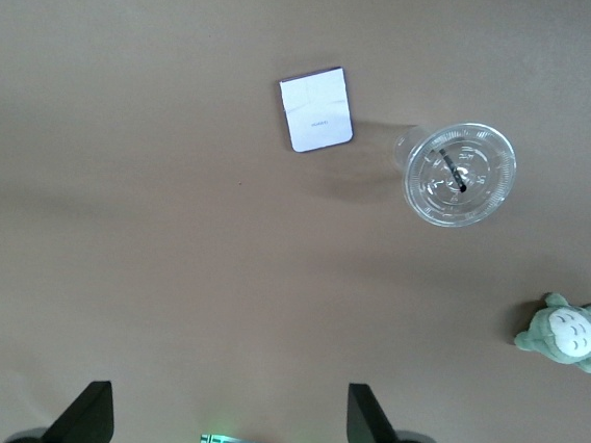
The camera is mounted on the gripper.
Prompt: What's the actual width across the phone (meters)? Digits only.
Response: 0.075

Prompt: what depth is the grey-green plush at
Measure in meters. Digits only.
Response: 0.519

